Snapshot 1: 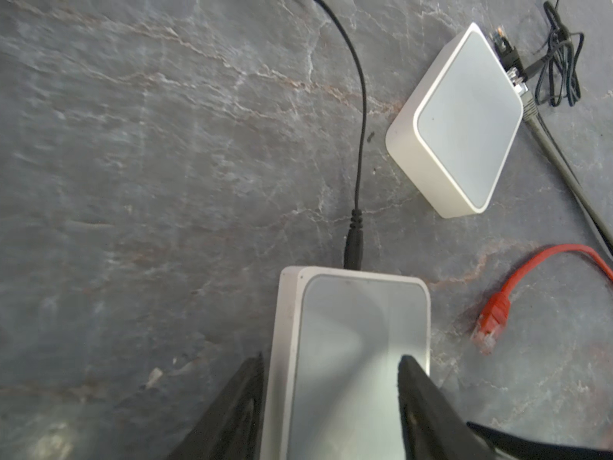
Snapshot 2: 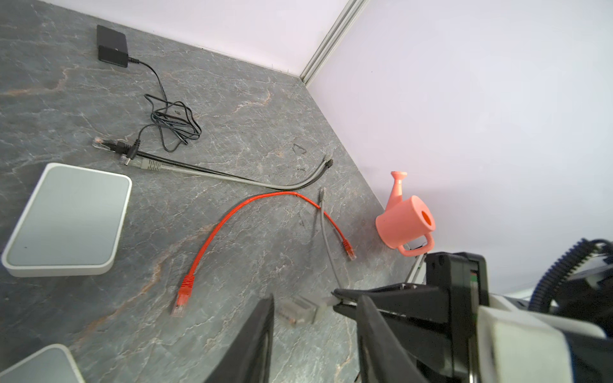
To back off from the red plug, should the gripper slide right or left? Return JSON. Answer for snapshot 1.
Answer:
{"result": "left"}
